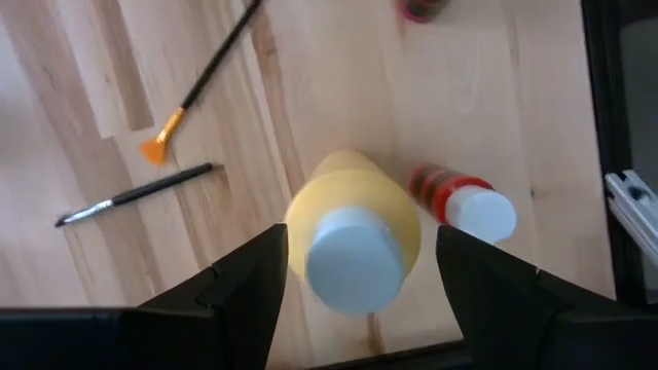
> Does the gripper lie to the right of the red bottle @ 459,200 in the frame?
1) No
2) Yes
1
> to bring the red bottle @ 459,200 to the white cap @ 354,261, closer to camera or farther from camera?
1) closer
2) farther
1
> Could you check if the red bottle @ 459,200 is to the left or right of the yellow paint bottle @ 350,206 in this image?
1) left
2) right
2
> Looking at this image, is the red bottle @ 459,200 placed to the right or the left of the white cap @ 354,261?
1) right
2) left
1
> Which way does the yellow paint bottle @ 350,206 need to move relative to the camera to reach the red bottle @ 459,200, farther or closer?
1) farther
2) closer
1
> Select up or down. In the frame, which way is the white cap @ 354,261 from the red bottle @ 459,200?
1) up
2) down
2
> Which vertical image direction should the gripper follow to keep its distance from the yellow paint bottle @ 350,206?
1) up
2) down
2
